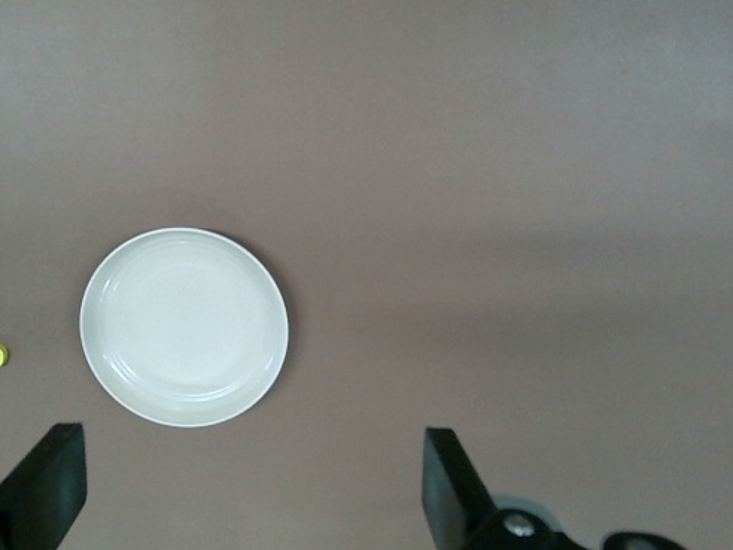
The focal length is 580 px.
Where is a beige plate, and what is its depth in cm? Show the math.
Pixel: (186, 327)
Edges: (79, 327), (288, 327)
Span in the image = 288 - 79 = 209 px
Actual span: about 20.0 cm
Depth = focal length * actual span / span in the image = 580 * 20.0 / 209 = 55.5 cm
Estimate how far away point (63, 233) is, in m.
0.56
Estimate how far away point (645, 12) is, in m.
0.51
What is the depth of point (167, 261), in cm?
55.4
